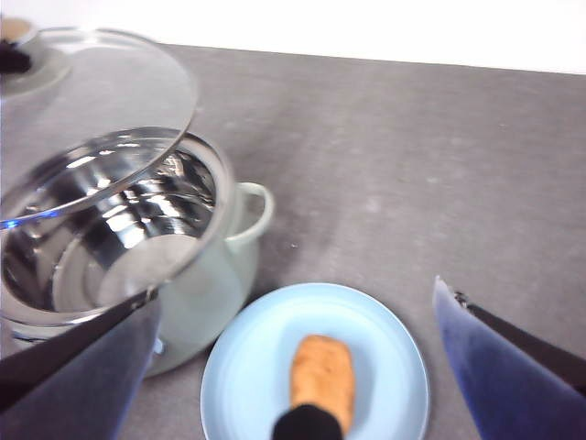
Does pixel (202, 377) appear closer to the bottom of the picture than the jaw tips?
yep
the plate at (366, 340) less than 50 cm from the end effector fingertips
yep
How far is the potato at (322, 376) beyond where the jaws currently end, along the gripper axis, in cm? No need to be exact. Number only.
15
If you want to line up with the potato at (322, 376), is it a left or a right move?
right
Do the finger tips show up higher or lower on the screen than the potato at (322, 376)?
higher
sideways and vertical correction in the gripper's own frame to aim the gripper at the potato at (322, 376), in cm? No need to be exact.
right: 2 and down: 17
